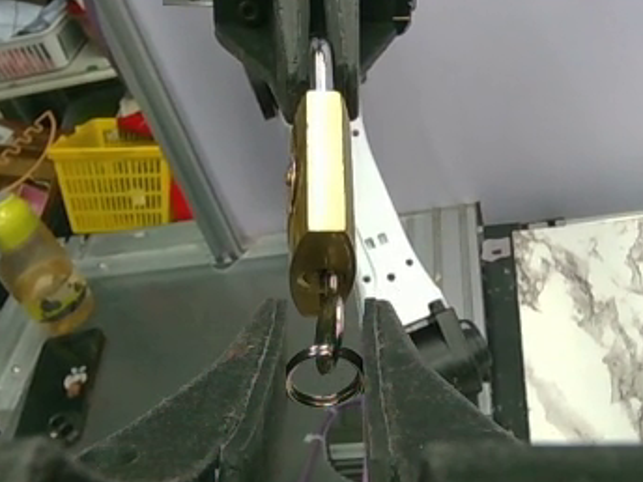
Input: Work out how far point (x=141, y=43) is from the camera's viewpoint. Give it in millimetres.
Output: 714
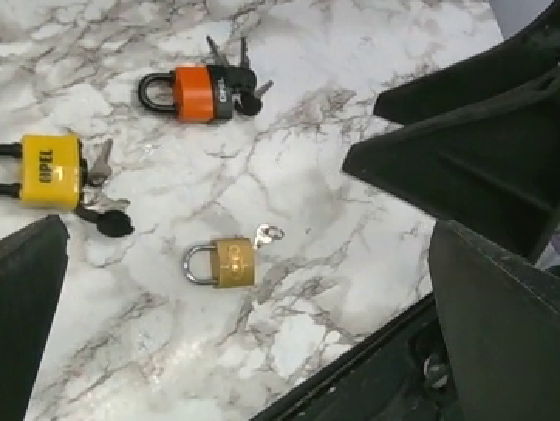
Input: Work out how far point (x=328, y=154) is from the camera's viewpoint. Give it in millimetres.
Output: 554
